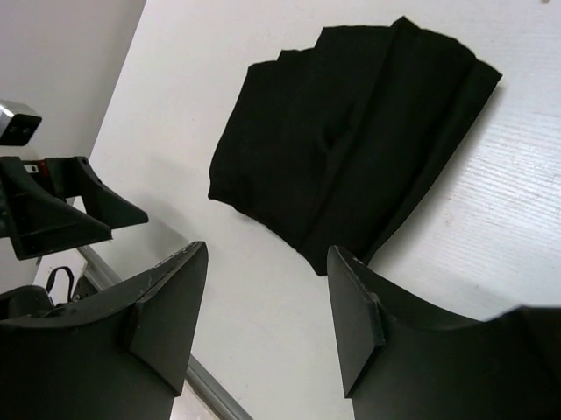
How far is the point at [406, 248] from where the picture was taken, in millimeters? Roughly 318mm
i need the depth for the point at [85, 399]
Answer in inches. Roughly 2.5in
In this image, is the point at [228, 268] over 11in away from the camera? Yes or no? Yes
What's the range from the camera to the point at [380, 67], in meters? Roughly 0.325m
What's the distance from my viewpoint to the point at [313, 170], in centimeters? Roughly 37.0cm
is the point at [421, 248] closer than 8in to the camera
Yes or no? No
